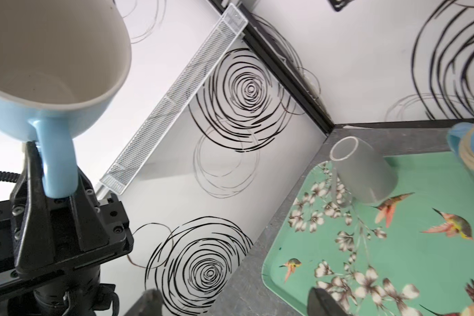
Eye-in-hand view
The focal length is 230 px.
1. Determine the length of the upturned grey cup. (in centimeters) Round it. Answer in a sentence.
That's around 12 centimetres.
2. How far into the scene is the upturned grey cup, counting from the camera, in centimeters? Round it. Answer in a sentence.
It's about 38 centimetres away.
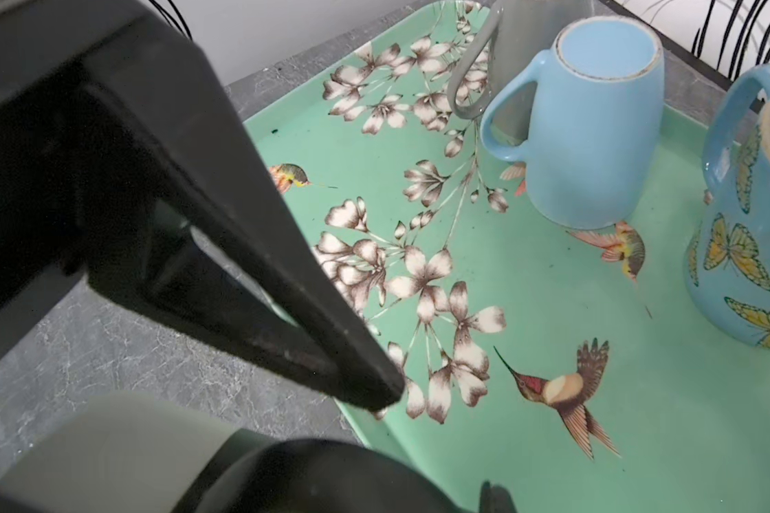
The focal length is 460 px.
3. How far into the scene is the tray, counting from the camera, in centimeters? Round it. Answer in a sentence.
It's about 23 centimetres away.
